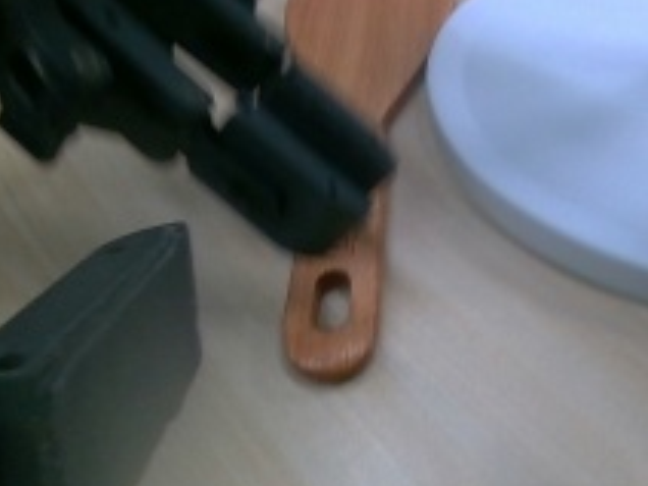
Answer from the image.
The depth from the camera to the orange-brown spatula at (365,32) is 27 cm.
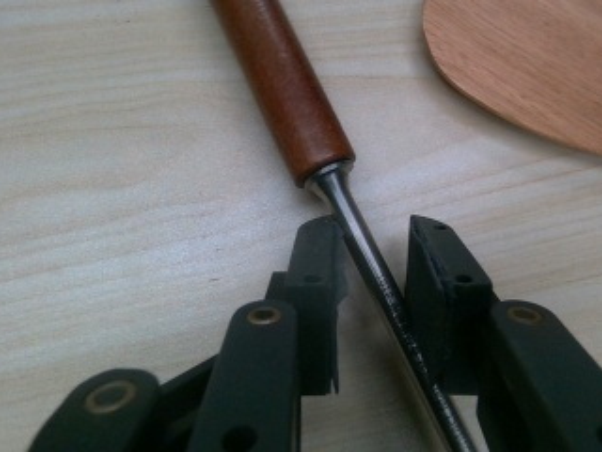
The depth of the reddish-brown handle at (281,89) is 10 cm.
